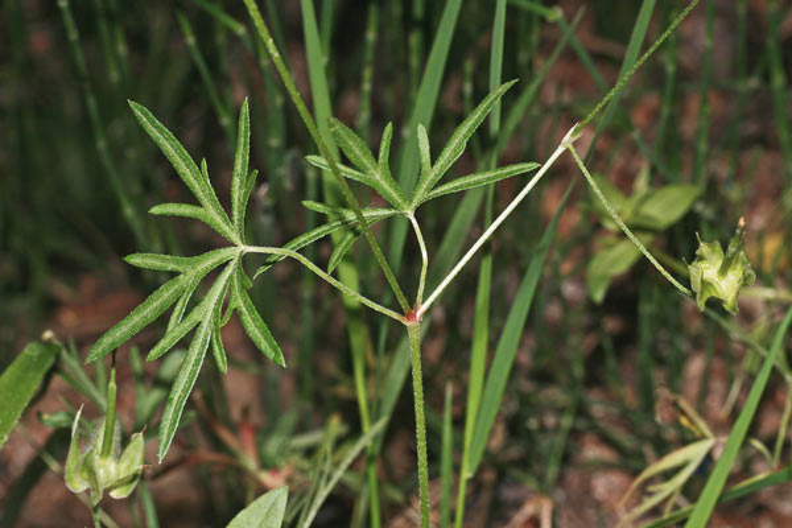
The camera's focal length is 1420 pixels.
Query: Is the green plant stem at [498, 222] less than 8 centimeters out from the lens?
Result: No
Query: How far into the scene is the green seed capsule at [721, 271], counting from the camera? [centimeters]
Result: About 17 centimeters
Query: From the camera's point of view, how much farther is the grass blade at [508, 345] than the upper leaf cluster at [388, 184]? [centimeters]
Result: About 4 centimeters
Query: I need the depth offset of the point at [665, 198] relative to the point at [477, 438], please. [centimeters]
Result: About 3 centimeters
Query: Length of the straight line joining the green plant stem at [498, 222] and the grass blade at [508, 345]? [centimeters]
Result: About 4 centimeters
